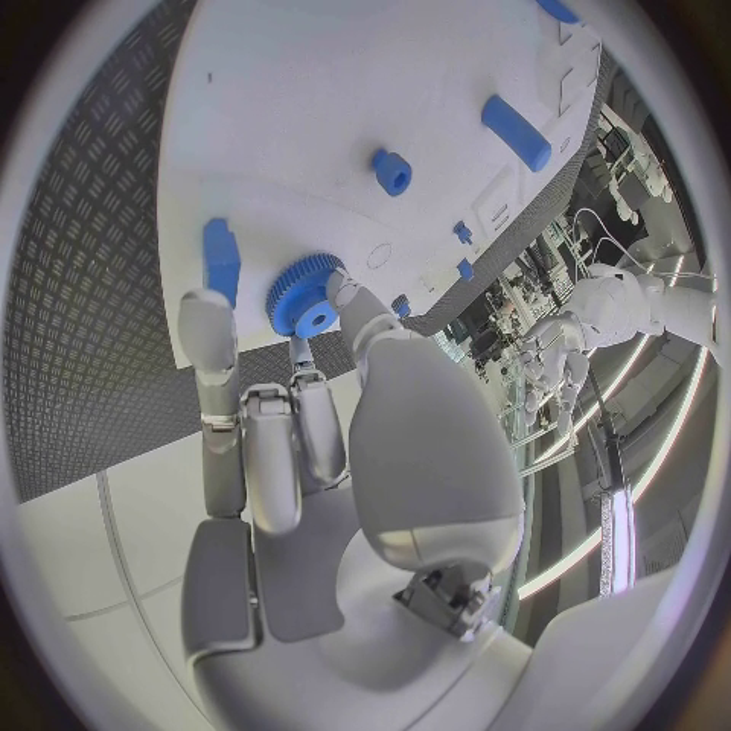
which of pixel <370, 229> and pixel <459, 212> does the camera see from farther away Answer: The farther one is pixel <459, 212>.
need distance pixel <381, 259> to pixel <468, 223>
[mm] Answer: Straight line: 117mm.
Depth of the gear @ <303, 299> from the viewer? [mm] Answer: About 120mm.
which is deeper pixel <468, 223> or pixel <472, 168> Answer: My answer is pixel <468, 223>.
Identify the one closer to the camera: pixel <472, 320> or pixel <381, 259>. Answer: Pixel <381, 259>, I think.
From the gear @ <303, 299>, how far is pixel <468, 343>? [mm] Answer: About 2064mm.
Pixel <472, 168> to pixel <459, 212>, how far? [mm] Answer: 48mm or so.
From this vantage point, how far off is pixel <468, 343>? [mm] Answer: It's roughly 1860mm from the lens.
